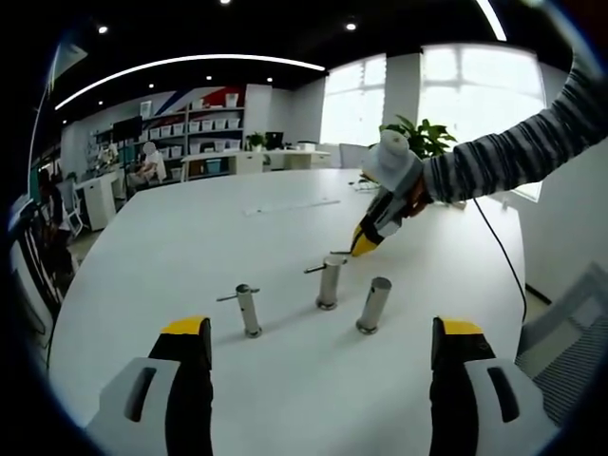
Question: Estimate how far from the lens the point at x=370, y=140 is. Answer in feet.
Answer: About 10.5 ft.

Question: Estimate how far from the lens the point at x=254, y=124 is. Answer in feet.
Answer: About 15.1 ft.

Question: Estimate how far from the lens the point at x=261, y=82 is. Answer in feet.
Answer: About 14.1 ft.

